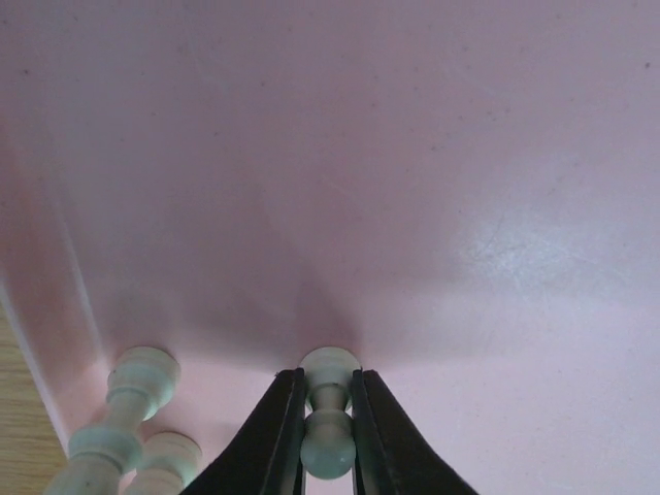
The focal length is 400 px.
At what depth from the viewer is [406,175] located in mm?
78

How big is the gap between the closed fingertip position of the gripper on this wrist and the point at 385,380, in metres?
0.016

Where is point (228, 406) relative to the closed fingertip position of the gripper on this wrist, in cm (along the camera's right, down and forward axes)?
(-2.7, 0.8, 1.4)

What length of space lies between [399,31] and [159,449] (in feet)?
0.386

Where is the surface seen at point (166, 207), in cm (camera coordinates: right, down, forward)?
(-3.3, -0.9, 8.4)

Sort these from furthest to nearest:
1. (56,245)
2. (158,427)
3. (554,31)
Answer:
1. (158,427)
2. (56,245)
3. (554,31)

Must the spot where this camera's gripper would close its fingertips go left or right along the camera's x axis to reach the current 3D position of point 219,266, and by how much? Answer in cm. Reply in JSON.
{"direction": "left", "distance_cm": 2.4}

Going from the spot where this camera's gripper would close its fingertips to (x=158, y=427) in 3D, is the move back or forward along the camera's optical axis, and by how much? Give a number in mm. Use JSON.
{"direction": "forward", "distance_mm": 19}

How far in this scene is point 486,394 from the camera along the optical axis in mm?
102

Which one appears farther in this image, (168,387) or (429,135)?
(168,387)

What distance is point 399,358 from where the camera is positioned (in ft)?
0.324

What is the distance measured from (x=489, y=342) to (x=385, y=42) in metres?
0.069

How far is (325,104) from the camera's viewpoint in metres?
0.073

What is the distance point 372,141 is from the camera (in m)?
0.076

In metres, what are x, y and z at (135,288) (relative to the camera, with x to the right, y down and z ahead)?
(-0.044, 0.009, 0.093)

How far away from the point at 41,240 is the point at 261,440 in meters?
0.065

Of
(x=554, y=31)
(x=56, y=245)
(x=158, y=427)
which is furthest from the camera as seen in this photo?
(x=158, y=427)

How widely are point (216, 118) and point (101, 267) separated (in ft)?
0.147

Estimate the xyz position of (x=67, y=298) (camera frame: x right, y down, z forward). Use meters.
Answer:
(-0.061, 0.011, 0.094)

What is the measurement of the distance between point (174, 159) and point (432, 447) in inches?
3.93

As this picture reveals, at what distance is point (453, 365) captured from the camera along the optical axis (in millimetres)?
99

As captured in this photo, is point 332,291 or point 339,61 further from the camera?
point 332,291

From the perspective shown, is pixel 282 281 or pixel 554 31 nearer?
pixel 554 31

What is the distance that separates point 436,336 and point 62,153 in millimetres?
89

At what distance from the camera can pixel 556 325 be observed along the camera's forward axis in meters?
0.092

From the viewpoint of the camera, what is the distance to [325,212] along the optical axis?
0.271 ft

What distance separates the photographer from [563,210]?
8.0 cm
